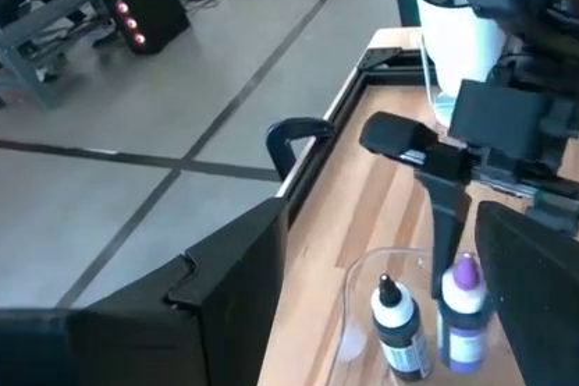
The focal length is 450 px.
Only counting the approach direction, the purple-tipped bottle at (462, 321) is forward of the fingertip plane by 124 millimeters.
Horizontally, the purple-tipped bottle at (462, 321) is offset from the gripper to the right.
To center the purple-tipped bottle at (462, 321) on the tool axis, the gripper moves 58 millimeters right and 138 millimeters down.
